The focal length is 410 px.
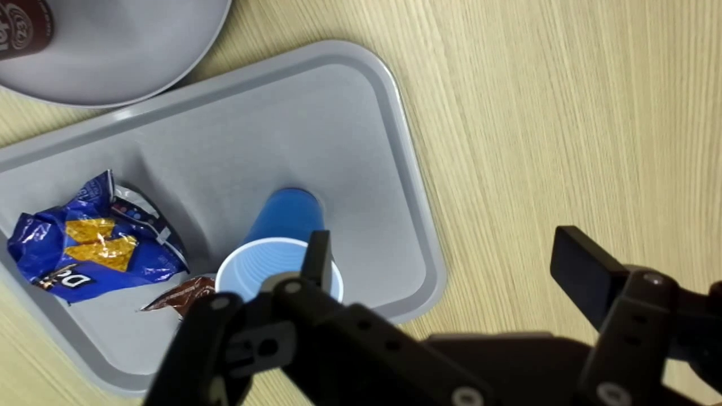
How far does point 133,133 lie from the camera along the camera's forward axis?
363 mm

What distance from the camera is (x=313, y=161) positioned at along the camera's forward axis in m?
0.387

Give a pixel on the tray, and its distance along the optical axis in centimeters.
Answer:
(366, 170), 39.5 centimeters

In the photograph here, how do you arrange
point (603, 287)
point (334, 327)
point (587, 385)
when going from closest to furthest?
1. point (587, 385)
2. point (334, 327)
3. point (603, 287)

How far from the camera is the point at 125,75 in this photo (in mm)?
339

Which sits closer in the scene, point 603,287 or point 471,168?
point 603,287

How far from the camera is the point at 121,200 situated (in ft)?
1.209

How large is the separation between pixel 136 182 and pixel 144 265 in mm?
77

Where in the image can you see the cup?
(273,251)

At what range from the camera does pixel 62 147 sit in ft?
1.169

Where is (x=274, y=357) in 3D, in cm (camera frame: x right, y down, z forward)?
(-2.3, 4.0, 10.4)

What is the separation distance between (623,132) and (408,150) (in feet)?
0.708

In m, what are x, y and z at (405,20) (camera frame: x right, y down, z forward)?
(0.034, -0.149, 0.344)

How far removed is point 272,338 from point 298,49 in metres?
0.280

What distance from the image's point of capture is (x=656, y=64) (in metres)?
0.377

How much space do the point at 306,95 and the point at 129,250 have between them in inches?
8.01

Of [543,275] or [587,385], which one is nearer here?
[587,385]

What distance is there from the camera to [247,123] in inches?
14.46

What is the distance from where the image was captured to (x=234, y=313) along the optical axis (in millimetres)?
102
